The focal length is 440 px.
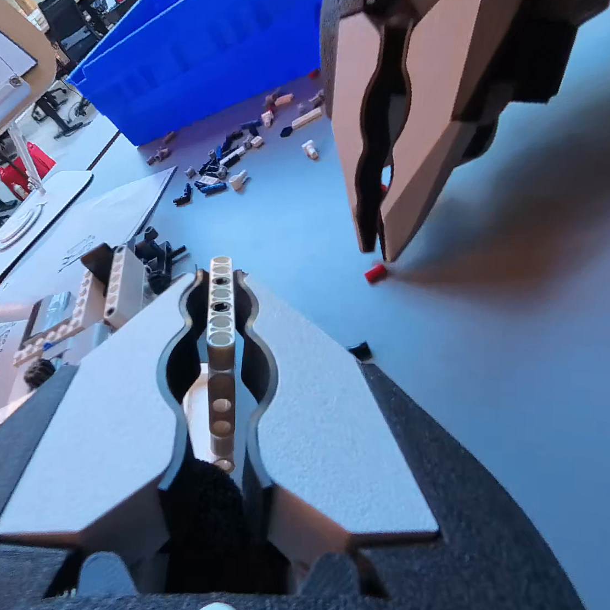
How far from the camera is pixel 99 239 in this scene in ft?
1.294

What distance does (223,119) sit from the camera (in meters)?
0.447

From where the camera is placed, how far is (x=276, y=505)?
0.069 meters

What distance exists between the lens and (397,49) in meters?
0.201

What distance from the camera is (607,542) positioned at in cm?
13.0

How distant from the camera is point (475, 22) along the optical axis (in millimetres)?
167

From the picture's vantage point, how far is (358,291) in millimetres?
224

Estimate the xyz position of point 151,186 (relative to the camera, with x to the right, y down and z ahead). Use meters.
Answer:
(-0.157, -0.118, 0.424)

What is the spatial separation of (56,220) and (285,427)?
538 millimetres

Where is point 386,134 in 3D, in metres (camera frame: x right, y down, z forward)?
(0.033, -0.077, 0.217)

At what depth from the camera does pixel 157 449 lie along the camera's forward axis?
0.072m

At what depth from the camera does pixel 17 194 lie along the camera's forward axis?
3.627 metres

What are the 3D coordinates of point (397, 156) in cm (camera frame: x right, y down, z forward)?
(3.4, -6.1, 19.5)
